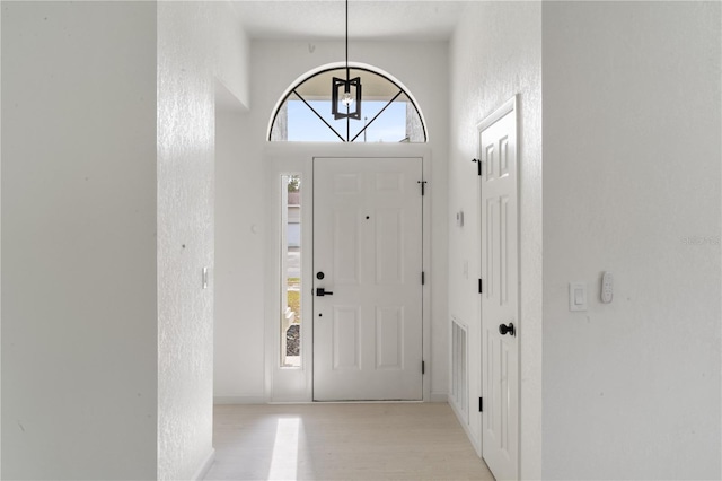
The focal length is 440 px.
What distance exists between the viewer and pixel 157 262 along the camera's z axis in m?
1.86

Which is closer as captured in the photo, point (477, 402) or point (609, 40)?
point (609, 40)

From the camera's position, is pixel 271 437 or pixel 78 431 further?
pixel 271 437

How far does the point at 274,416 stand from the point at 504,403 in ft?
6.04

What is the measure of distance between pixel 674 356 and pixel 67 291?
8.21ft

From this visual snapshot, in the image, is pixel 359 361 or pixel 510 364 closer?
pixel 510 364

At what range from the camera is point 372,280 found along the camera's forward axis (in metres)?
3.71

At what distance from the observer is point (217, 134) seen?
143 inches

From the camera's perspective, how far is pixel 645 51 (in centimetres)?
178

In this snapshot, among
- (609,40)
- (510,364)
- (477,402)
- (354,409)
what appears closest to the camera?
(609,40)

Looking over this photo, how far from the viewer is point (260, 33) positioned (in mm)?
3529

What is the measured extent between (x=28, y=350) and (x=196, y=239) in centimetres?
87

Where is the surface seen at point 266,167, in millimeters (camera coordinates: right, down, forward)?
(-779, -602, 3674)

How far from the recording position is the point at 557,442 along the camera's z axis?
70.3 inches

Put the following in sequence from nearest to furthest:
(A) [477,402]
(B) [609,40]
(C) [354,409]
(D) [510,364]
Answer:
1. (B) [609,40]
2. (D) [510,364]
3. (A) [477,402]
4. (C) [354,409]

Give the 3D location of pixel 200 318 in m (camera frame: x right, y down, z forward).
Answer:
(-0.89, 0.44, 2.46)

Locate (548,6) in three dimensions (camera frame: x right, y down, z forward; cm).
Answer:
(74, -92, 175)

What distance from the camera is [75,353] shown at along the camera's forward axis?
1839 millimetres

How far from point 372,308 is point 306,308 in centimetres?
55

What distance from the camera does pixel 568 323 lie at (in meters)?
1.77

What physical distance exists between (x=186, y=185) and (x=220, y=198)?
1.44 m

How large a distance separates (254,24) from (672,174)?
9.67 feet

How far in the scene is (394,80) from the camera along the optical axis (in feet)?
12.3
